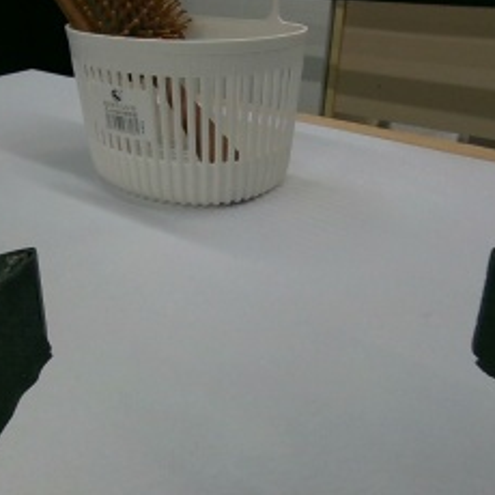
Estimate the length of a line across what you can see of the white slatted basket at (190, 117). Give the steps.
Physical span ≈ 14.1 cm
Opposite edges: (86, 129), (300, 80)
Apparent span = √((300 - 86)² + (129 - 80)²) = 220 px
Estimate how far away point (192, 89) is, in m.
0.257
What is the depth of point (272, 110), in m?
0.282
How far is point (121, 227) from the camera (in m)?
0.281
